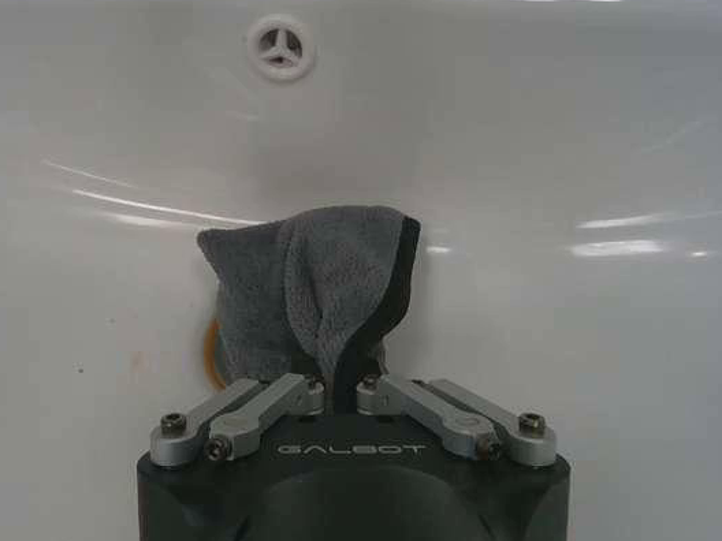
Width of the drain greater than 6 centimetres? no
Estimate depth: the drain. 22 centimetres
